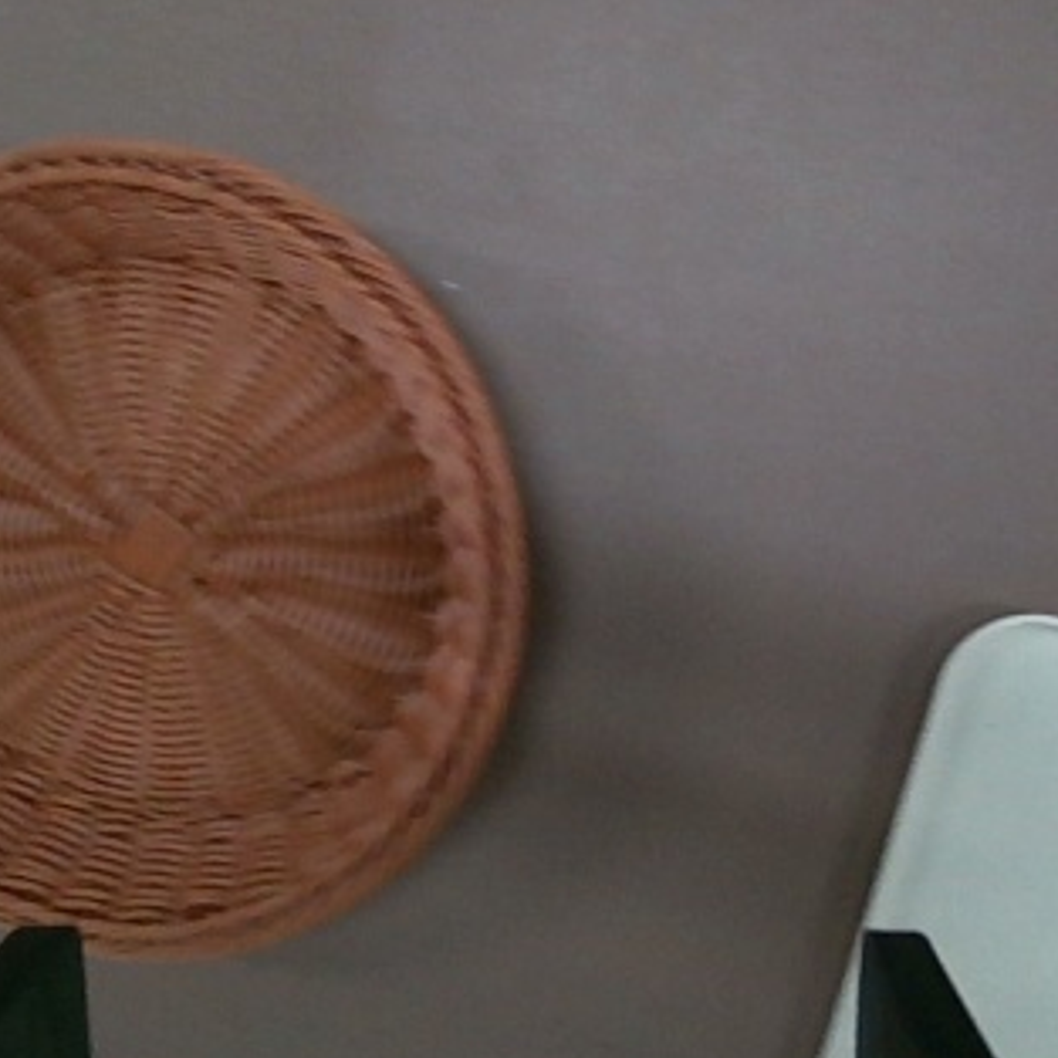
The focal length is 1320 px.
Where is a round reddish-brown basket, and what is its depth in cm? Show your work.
Pixel: (140, 539)
Endpoints: (135, 143), (135, 951)
Size in the image = 951 - 143 = 808 px
Actual size ≈ 28.8 cm
Depth = focal length * actual size / size in the image = 1320 * 28.8 / 808 = 47.0 cm
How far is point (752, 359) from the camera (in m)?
0.484
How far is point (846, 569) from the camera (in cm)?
49.1
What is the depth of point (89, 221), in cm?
47.0
